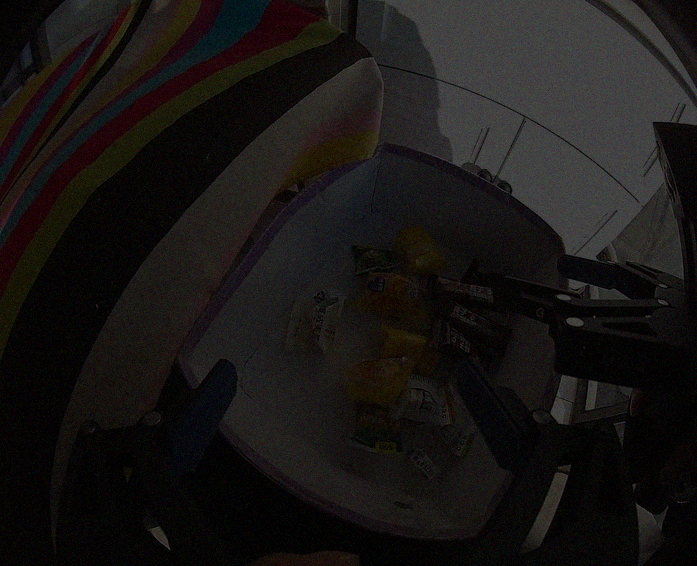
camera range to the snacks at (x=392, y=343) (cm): 24.4
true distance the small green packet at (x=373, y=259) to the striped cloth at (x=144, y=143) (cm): 26.2
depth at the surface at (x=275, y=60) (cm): 13.7
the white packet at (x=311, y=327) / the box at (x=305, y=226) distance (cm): 10.1
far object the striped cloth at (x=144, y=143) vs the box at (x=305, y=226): box
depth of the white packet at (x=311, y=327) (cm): 27.1
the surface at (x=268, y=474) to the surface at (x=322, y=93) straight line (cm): 25.0
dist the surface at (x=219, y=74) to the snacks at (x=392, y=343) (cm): 26.6
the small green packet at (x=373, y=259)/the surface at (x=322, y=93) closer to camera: surface at (x=322, y=93)
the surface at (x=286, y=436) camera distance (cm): 20.7
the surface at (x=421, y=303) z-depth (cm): 27.9
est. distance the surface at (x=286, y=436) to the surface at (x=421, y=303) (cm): 19.0
